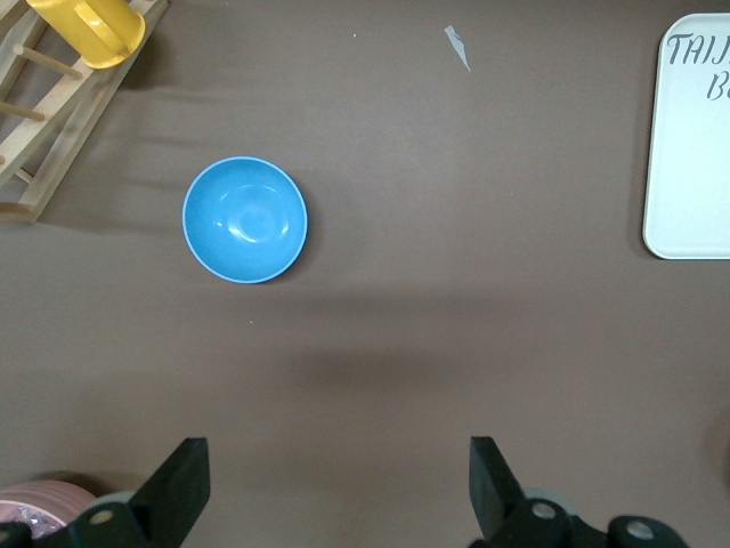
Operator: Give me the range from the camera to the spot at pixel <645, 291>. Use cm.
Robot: 52.5 cm
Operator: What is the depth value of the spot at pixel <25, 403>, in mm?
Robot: 563 mm
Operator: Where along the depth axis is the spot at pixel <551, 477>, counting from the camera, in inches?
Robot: 22.1 in
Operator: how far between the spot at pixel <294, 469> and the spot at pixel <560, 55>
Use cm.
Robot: 58.9 cm
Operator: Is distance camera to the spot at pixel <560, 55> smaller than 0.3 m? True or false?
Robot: false
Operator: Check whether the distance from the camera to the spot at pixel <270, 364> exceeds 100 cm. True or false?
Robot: false
